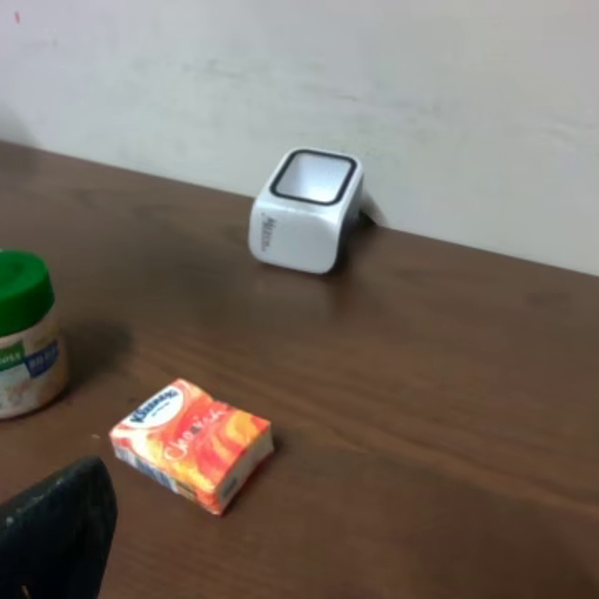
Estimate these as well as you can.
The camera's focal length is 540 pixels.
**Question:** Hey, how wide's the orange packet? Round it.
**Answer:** Roughly 5 cm.

